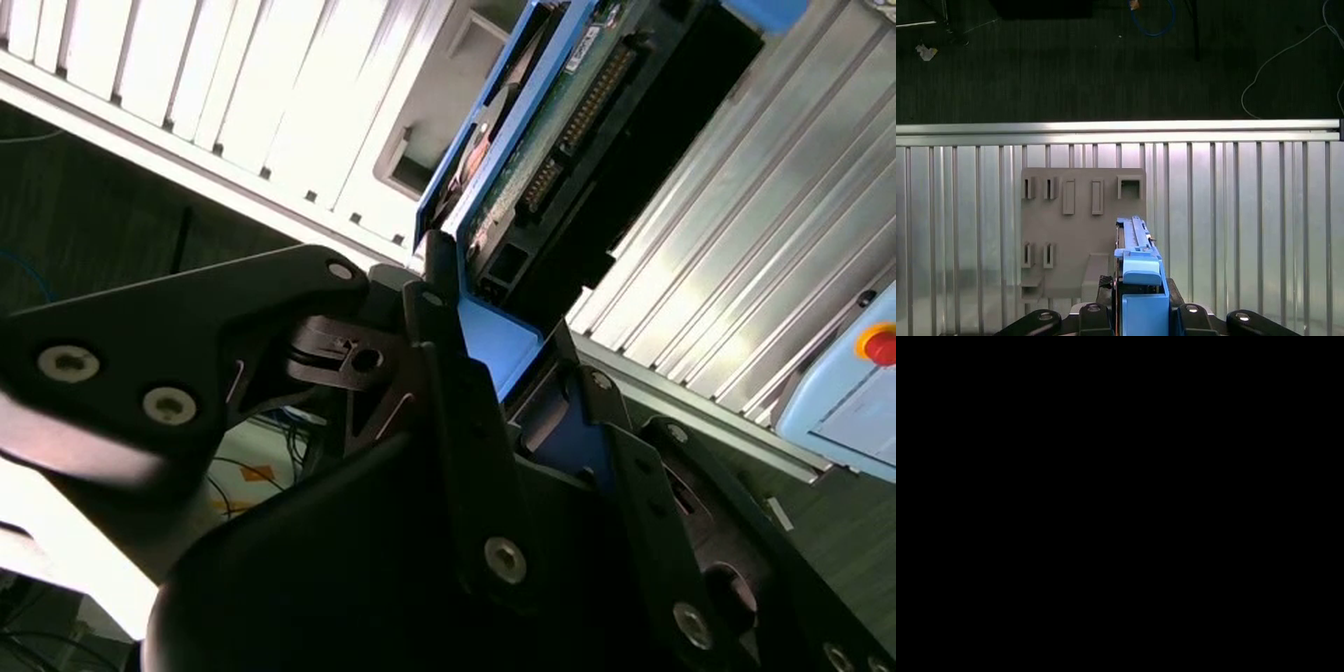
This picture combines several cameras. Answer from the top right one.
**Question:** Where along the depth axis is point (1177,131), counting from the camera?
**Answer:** 470 mm

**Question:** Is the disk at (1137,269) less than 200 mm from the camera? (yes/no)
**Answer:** Yes

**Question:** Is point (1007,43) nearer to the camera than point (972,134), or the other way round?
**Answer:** Point (972,134)

